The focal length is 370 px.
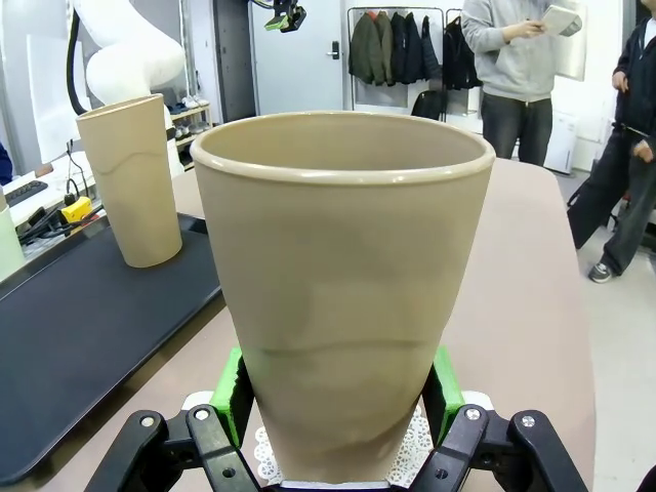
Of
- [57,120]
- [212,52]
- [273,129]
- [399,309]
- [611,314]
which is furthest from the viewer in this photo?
[212,52]

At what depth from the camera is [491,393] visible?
0.21 meters

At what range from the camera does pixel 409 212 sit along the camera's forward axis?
0.07 metres

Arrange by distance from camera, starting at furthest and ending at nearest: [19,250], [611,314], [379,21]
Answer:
[379,21] → [611,314] → [19,250]

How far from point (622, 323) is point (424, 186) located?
75.93 inches

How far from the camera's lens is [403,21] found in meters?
3.08

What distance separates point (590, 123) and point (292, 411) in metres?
4.17

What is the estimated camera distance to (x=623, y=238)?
58.09 inches

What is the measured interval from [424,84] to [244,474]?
161.65 inches

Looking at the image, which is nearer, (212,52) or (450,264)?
(450,264)

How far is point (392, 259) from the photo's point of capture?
0.07 metres

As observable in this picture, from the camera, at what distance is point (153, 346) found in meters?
0.23

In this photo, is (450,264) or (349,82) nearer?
(450,264)

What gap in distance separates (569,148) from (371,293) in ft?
13.21

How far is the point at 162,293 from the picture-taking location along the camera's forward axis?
305mm

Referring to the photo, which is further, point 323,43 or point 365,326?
point 323,43

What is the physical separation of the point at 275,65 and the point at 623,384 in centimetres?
440.5

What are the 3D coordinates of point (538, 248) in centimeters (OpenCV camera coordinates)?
(21.7, -0.8, 34.7)

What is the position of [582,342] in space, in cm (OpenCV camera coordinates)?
(19.1, 6.6, 23.2)

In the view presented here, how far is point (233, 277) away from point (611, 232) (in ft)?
9.43

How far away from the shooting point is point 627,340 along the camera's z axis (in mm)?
1275

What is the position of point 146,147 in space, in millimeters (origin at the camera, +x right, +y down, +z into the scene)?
(-160, -95, 286)

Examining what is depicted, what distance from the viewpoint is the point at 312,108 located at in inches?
162.43
